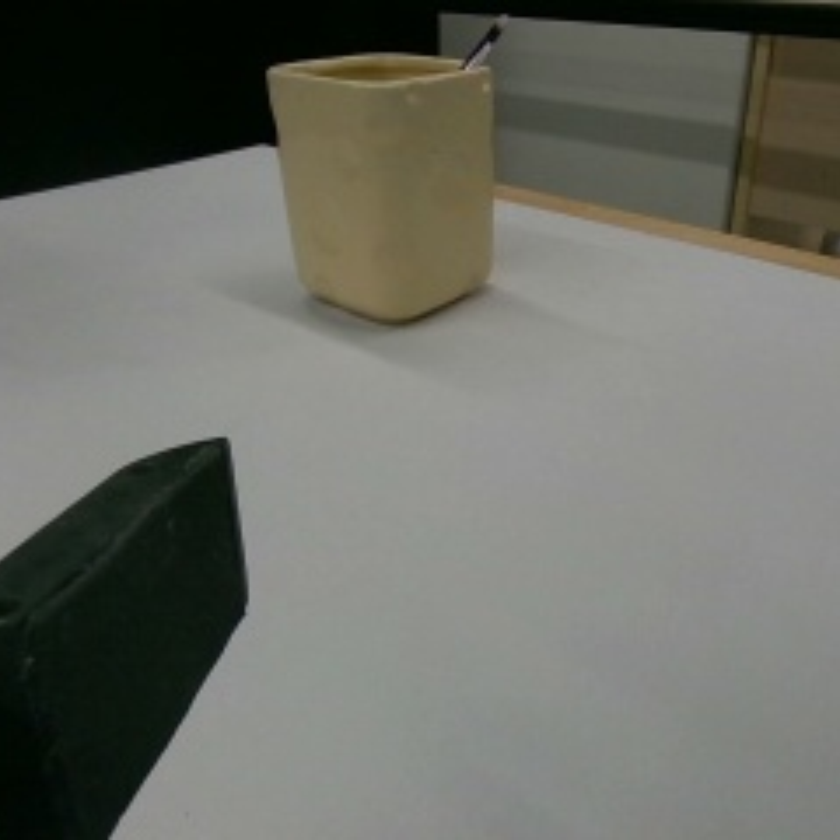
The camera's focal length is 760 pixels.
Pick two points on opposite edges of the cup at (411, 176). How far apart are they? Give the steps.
True size: about 9.8 cm
Edges: (284, 196), (491, 164)
Apparent size = sqrt((491 - 284)^2 + (196 - 164)^2) = 209 px
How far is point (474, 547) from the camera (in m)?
0.231
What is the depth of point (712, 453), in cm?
27.6
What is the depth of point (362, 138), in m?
0.314
